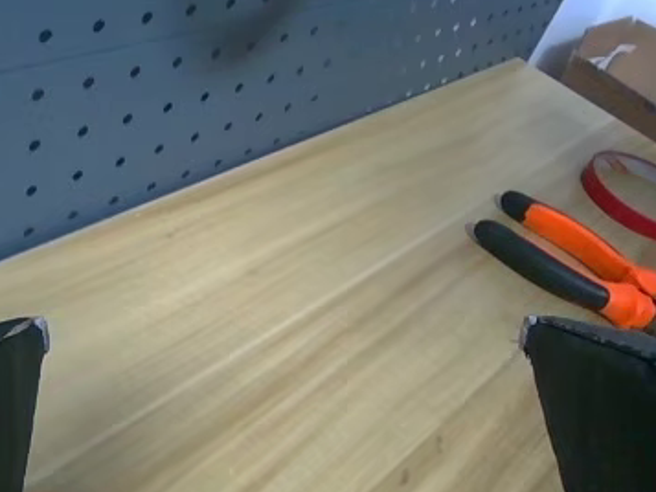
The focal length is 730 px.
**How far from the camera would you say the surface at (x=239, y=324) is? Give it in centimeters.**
Close to 33.8 cm.

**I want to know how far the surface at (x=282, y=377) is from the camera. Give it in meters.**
Close to 0.324 m.

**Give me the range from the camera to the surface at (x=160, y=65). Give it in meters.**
It's about 0.327 m away.

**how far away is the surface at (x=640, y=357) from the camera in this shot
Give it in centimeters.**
That's 8.3 cm.

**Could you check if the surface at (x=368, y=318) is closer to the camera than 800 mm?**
yes

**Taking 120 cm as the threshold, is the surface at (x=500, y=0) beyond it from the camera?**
no

